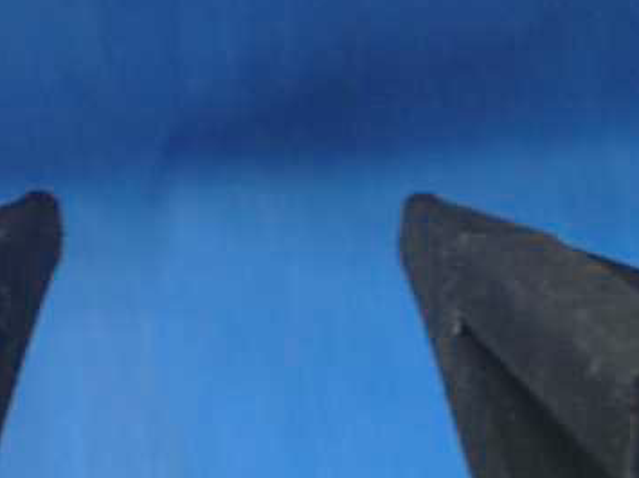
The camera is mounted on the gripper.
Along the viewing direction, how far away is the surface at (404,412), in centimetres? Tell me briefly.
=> Its depth is about 19.9 cm.
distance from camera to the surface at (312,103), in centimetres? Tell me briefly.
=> 18.4 cm from the camera.
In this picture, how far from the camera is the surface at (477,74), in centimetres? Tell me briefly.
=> I'd say 18.5 cm.
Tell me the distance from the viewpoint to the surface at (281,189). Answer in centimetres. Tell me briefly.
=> About 18.7 cm from the camera.
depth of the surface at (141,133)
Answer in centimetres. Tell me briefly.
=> 18.2 cm, roughly.
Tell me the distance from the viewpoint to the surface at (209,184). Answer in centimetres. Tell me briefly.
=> The surface at (209,184) sits about 18.6 cm away.
